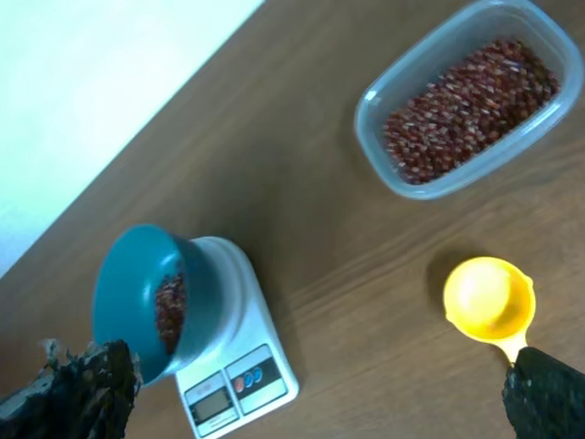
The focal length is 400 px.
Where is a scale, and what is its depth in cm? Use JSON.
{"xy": [238, 383], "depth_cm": 42.9}
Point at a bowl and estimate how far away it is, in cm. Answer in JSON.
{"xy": [495, 18], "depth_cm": 30.8}
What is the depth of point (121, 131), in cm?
64.4
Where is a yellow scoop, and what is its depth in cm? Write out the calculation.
Pixel: (488, 293)
Endpoints: (472, 337), (514, 266)
Apparent size = √((514 − 472)² + (337 − 266)²) = 82 px
Physical size ≈ 6.5 cm
Depth = focal length × physical size / apparent size = 400 × 6.5 / 82 = 31.7 cm
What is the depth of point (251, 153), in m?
0.509
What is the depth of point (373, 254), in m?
0.394
